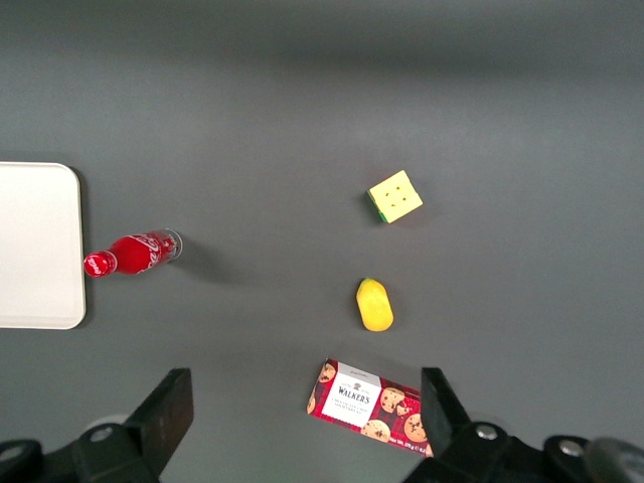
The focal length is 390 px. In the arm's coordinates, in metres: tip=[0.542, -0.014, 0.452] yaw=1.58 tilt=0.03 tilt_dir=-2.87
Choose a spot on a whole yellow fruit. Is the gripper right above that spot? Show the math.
Whole yellow fruit: pixel (374, 306)
Spot straight below the gripper: (324, 245)
Gap right in the picture ≈ 0.075 m
Gap up in the picture ≈ -0.088 m
Picture right, in the arm's axes = (cos(yaw), sin(yaw)) = (cos(1.58), sin(1.58)) = (-0.009, 1.000)
Picture up, in the arm's axes = (-sin(yaw), cos(yaw)) = (-1.000, -0.009)
Move = gap right × picture right + gap up × picture up = 0.075 × (-0.009, 1.000) + (-0.088) × (-1.000, -0.009) = (0.087, 0.076) m
New position = tip + move = (0.542, -0.014) + (0.087, 0.076) = (0.629, 0.062) m
Distance to move = √(0.087² + 0.076²) = 0.116 m
Lined up (within 0.02 m)? 0.116 ≥ 0.02, so no
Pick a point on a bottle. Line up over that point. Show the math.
Bottle: pixel (133, 254)
Spot straight below the gripper: (324, 245)
Gap right in the picture ≈ -0.241 m
Gap up in the picture ≈ 0.010 m (measured in the arm's xy plane; from this camera angle, the point appears below the landing spot)
Picture right, in the arm's axes = (cos(yaw), sin(yaw)) = (cos(1.58), sin(1.58)) = (-0.009, 1.000)
Picture up, in the arm's axes = (-sin(yaw), cos(yaw)) = (-1.000, -0.009)
Move = gap right × picture right + gap up × picture up = -0.241 × (-0.009, 1.000) + 0.010 × (-1.000, -0.009) = (-0.008, -0.241) m
New position = tip + move = (0.542, -0.014) + (-0.008, -0.241) = (0.534, -0.255) m
Distance to move = √((-0.008)² + (-0.241)²) = 0.241 m
Already lined up (within 0.02 m)? 0.241 ≥ 0.02, so no
